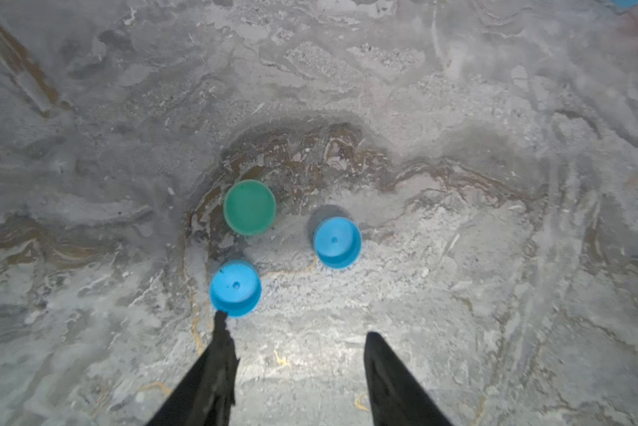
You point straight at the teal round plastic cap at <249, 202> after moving 2.6 cm left and 2.0 cm up.
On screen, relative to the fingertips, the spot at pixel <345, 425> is lower.
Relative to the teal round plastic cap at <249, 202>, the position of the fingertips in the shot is lower.
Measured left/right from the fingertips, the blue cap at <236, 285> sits 3.2 cm left.
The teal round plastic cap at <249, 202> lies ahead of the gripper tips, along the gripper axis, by 6.3 cm.
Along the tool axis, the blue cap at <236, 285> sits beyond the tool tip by 4.3 cm.
